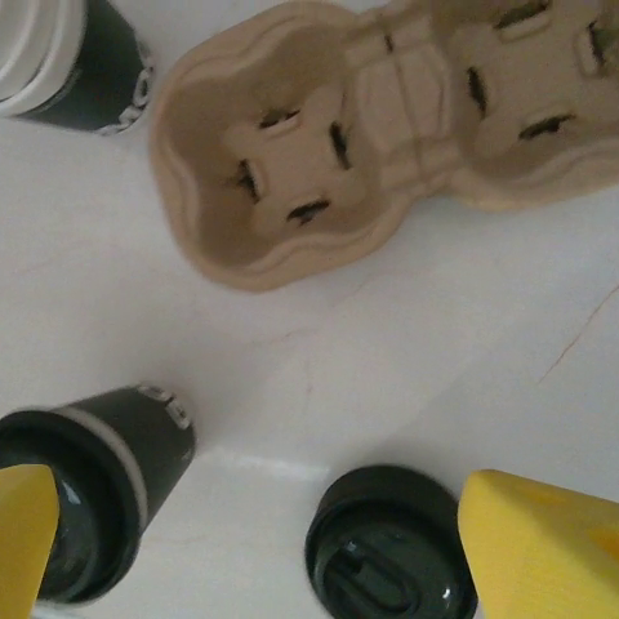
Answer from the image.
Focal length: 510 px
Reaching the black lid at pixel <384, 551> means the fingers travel 6.4 centimeters to the right, 14.7 centimeters down and 10.1 centimeters forward.
